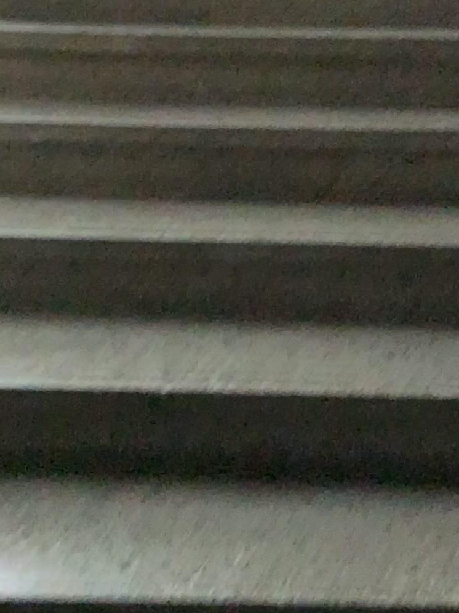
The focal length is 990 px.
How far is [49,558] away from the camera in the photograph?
1366 mm

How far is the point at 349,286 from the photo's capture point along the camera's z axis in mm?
1765

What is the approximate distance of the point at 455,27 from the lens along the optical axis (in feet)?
8.01

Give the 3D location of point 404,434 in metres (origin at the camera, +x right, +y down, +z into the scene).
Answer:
(0.27, 0.20, 1.53)

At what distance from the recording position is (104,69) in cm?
231

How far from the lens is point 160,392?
5.09ft

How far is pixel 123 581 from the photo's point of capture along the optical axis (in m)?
1.31

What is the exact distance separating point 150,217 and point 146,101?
18.4 inches

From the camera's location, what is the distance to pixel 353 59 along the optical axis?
2.37 m

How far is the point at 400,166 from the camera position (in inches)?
81.4

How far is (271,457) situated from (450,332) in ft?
1.45

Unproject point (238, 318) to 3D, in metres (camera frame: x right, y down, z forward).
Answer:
(0.02, 0.02, 1.78)

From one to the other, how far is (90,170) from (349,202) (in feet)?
1.78

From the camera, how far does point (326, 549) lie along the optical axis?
1400 mm

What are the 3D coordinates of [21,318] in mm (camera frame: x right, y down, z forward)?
(-375, 22, 1788)
